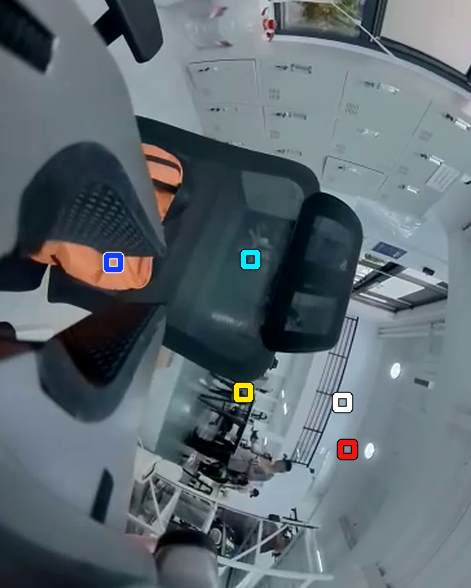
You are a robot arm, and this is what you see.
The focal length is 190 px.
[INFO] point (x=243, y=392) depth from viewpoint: 276.2 centimetres.
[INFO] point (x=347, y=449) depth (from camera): 442.0 centimetres.
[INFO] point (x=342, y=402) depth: 470.9 centimetres.
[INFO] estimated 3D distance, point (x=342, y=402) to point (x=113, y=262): 630.0 centimetres.
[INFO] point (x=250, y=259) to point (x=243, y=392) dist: 280.1 centimetres.
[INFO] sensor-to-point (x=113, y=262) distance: 27.2 centimetres.
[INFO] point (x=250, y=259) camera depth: 41.7 centimetres.
